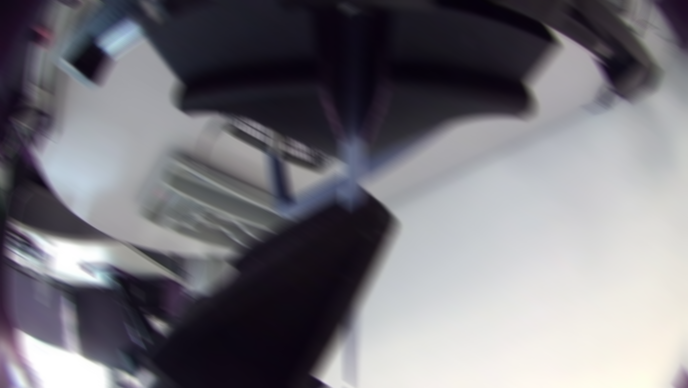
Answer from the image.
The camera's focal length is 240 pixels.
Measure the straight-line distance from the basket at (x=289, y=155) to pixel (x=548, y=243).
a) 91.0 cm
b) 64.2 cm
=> b
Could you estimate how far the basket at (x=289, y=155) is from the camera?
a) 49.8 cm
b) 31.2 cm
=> b
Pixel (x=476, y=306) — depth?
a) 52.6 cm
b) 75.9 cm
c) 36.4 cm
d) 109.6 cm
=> a
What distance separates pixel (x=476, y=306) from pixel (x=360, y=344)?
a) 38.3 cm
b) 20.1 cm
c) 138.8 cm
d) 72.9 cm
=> a
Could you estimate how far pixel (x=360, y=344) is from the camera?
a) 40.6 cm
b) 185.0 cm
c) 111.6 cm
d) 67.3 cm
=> d
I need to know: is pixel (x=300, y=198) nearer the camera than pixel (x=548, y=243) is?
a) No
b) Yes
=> b
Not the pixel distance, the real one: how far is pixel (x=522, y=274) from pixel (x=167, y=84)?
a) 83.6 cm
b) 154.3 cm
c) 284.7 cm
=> a
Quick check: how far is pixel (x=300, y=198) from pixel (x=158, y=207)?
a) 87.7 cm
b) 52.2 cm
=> b
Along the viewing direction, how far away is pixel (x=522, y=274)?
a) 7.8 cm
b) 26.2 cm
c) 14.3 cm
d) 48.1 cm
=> d
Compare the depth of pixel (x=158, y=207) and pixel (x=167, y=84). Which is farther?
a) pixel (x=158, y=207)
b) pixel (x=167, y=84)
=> a
